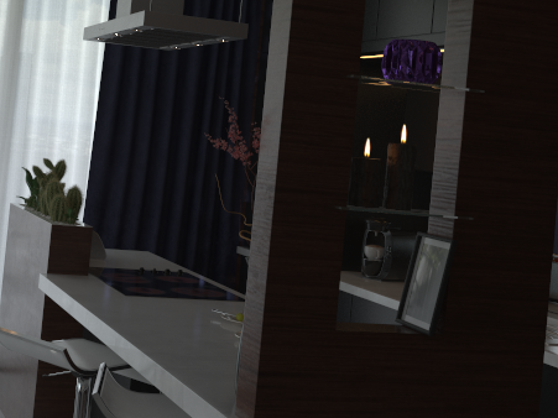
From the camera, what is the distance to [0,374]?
207 inches

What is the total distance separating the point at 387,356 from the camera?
2.54 meters

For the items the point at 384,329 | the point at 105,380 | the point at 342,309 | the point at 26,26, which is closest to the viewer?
the point at 384,329

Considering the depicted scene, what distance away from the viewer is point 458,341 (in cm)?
261

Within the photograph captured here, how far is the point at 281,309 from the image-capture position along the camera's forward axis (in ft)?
7.96

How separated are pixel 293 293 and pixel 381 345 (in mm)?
251

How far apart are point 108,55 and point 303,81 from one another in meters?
4.01

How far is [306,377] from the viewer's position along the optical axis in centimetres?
246

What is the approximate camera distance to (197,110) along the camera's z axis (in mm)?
6533

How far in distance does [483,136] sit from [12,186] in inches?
160

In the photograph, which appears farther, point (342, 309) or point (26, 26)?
point (26, 26)

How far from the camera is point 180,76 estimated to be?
646 centimetres

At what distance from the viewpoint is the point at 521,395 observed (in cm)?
269

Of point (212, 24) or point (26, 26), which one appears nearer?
point (212, 24)

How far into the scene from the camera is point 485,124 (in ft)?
8.50

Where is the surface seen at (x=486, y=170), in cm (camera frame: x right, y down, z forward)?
(48, -9, 260)

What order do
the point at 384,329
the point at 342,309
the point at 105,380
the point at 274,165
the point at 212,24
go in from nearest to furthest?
the point at 274,165 → the point at 384,329 → the point at 105,380 → the point at 212,24 → the point at 342,309

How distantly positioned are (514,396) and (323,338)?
1.70 feet

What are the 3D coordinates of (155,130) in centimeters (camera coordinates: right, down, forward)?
(-73, -46, 642)

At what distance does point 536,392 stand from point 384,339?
43cm

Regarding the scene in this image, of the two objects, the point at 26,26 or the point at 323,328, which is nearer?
the point at 323,328

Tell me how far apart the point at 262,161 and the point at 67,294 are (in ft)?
5.70

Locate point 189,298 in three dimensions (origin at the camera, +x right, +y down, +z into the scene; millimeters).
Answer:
(-342, 342, 4214)
